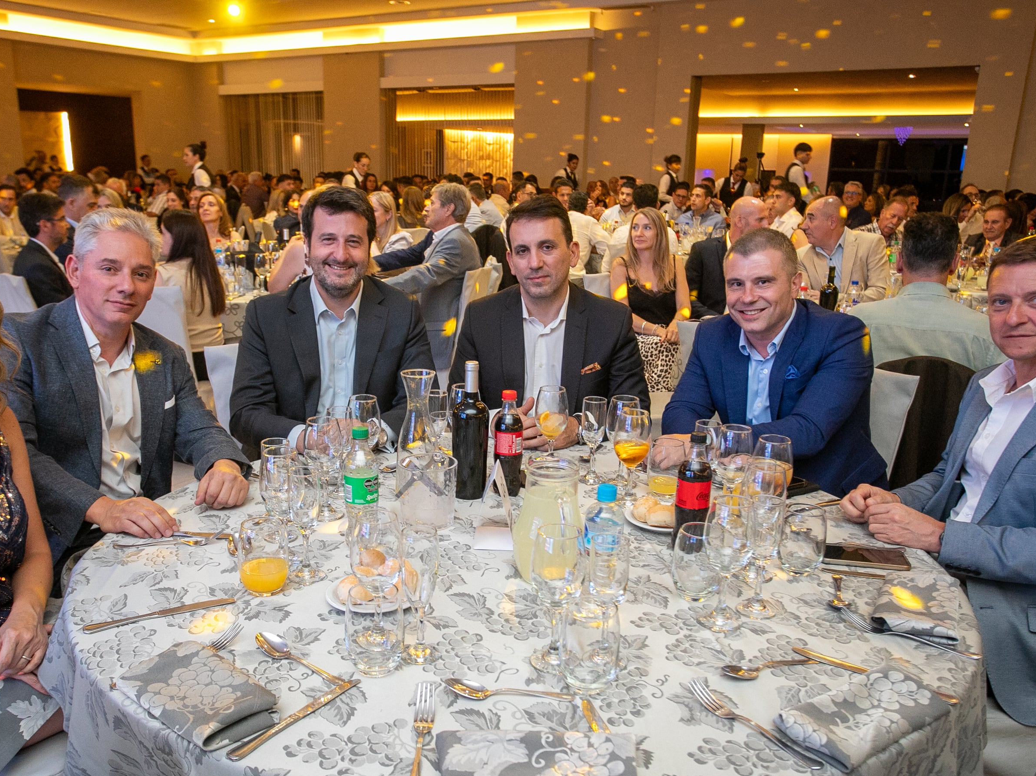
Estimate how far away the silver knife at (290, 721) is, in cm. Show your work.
Opposite edges: (229, 759), (357, 679)
Real span across the view ≈ 21.9 cm
Span in the image = √((357 − 229)² + (759 − 679)²) = 151 px
Focal length ≈ 790 px
Distance = focal length × real span / span in the image = 790 × 21.9 / 151 = 114.6 cm
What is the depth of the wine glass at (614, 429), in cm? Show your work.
Opposite edges: (624, 393), (615, 484)
Real span across the view ≈ 23.9 cm
Span in the image = √((624 − 615)² + (484 − 393)²) = 91 px
Distance = focal length × real span / span in the image = 790 × 23.9 / 91 = 207.5 cm
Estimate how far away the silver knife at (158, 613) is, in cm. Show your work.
Opposite edges: (82, 630), (234, 599)
Real span across the view ≈ 28.3 cm
Span in the image = √((234 − 82)² + (630 − 599)²) = 155 px
Distance = focal length × real span / span in the image = 790 × 28.3 / 155 = 144.2 cm
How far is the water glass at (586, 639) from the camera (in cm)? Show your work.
Opposite edges: (589, 599), (585, 693)
Real span across the view ≈ 14.8 cm
Span in the image = √((589 − 585)² + (693 − 599)²) = 94 px
Distance = focal length × real span / span in the image = 790 × 14.8 / 94 = 124.4 cm
